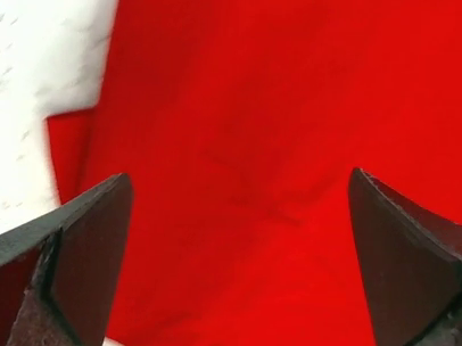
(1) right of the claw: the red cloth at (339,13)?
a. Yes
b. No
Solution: a.
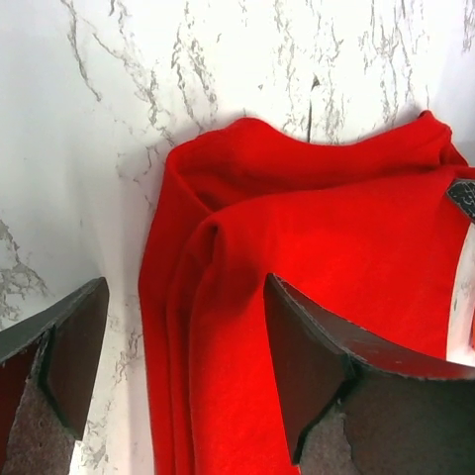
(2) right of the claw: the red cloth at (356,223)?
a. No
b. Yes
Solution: b.
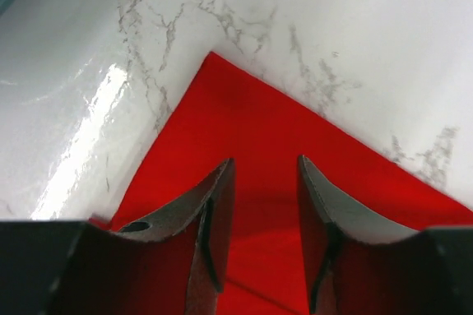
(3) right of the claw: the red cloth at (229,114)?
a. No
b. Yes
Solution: a.
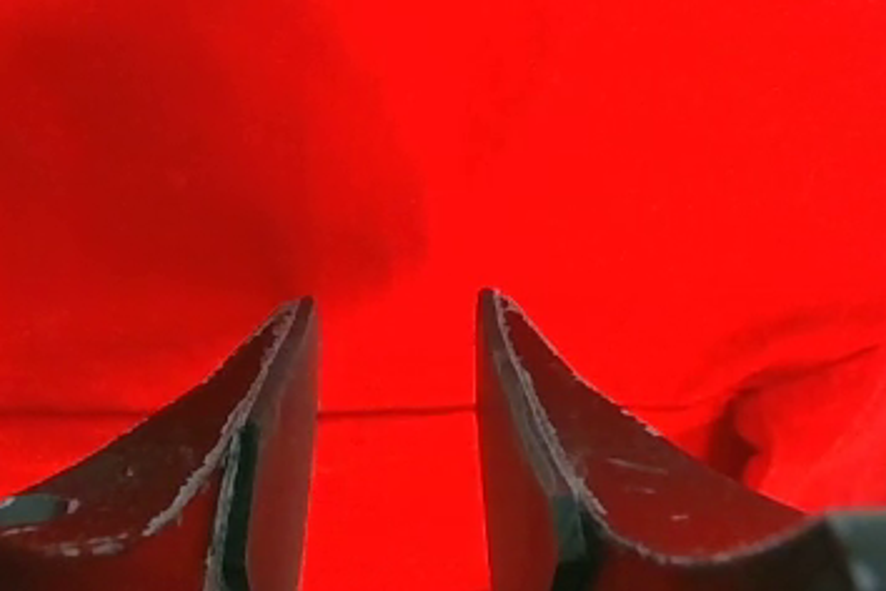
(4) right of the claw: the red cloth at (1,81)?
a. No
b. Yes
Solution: a.
